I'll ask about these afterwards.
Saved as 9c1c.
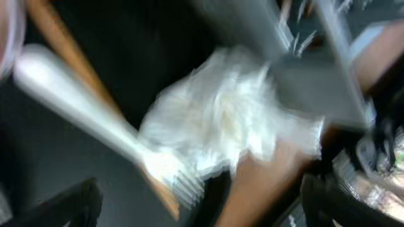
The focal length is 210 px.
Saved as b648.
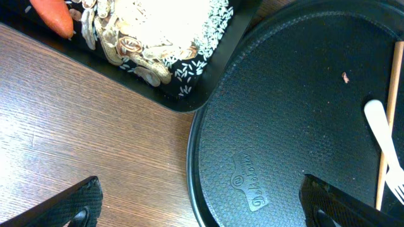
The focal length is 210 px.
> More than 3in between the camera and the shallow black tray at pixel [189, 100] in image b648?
Yes
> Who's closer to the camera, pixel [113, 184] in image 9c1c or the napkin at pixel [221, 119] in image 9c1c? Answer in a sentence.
Between pixel [113, 184] in image 9c1c and the napkin at pixel [221, 119] in image 9c1c, the one closer to the camera is the napkin at pixel [221, 119] in image 9c1c.
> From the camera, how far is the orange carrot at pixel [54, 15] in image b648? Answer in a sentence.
The orange carrot at pixel [54, 15] in image b648 has a depth from the camera of 6.4in.
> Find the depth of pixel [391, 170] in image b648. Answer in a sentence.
The picture puts pixel [391, 170] in image b648 at a depth of 11.2in.
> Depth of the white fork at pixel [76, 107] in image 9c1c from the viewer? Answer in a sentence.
The range from the camera to the white fork at pixel [76, 107] in image 9c1c is 5.9in.
